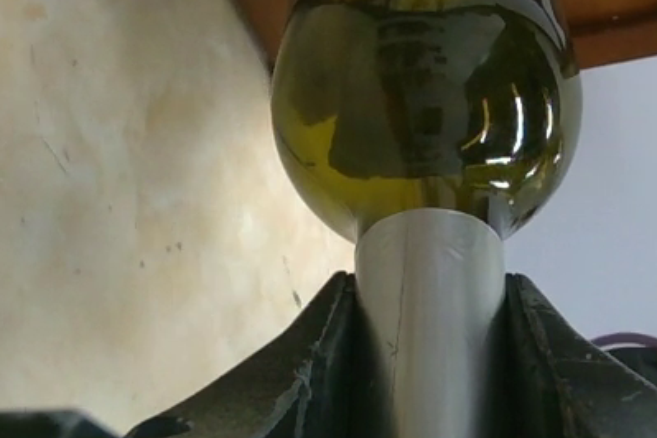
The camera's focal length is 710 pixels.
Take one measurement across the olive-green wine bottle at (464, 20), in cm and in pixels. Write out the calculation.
True span ≈ 5.9 cm
Edge pixels: (290, 20), (562, 20)
Span in the image = 562 - 290 = 272 px
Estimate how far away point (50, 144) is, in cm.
16.5
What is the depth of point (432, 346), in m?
0.110
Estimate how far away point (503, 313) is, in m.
0.121
